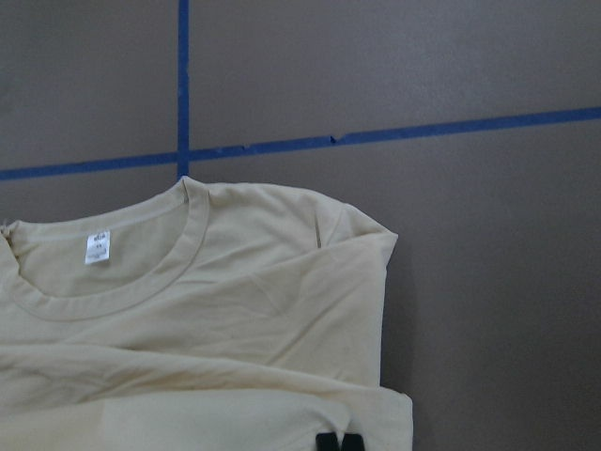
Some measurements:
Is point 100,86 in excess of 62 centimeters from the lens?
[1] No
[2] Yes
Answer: 1
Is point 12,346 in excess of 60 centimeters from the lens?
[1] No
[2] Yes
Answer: 1
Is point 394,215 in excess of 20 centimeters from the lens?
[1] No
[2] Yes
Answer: 2
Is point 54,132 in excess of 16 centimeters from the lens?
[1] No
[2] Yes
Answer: 2
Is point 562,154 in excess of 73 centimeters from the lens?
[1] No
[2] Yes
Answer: 1
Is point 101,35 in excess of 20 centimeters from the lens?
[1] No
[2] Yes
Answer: 2
